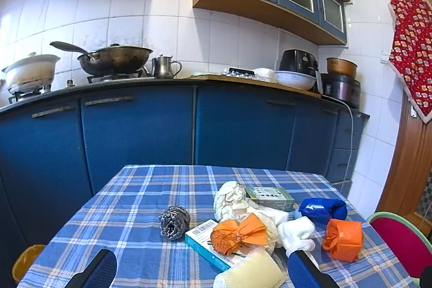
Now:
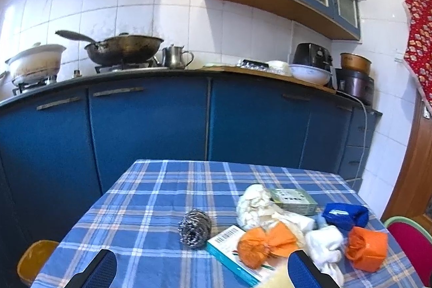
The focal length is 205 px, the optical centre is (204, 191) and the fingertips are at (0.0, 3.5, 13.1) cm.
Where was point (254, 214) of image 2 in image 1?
[228, 208]
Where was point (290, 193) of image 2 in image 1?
[267, 190]
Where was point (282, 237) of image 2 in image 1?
[252, 226]
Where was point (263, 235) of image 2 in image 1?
[236, 226]
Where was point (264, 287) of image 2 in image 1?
[235, 272]
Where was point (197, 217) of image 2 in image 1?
[175, 211]
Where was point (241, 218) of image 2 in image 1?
[218, 212]
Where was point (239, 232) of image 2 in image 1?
[214, 224]
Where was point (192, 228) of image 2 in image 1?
[171, 221]
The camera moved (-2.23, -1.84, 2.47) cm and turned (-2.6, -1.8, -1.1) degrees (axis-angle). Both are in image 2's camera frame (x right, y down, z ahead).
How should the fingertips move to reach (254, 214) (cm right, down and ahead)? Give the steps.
Same point in image 1: (228, 208)
Lens distortion: small
Corrected for the turn = (228, 208) rotated by (2.6, 1.8, 1.1) degrees = (234, 199)
Disparity in x = 234 − 254 = -20 px
Pixels from centre = 234 − 204 = 30 px
Depth = (focal length × move right − pixels from centre × move ahead) / disparity = (205 × (-2.23) − 30 × 2.47) / (-20) = (-457.15 − 74.1) / (-20) = -531.25 / (-20) = 26.6 cm
Right of the camera ≈ 6.7 cm
Down from the camera ≈ 3.0 cm
From the fingertips = (right, down, depth) − fingertips = (6.7, 3.0, 26.6) − (0.0, 3.5, 13.1) = (6.7, -0.5, 13.5) cm
Between the fingers? no
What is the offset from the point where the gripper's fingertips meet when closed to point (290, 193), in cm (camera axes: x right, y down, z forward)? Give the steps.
Same point in image 1: (267, 190)
Lens distortion: too large to triangulate
Depth ≈ 34.0 cm
Right of the camera ≈ 15.3 cm
Down from the camera ≈ 0.2 cm
From the fingertips = (right, down, depth) − fingertips = (15.3, 0.2, 34.0) − (0.0, 3.5, 13.1) = (15.3, -3.3, 20.9) cm
Between the fingers? no
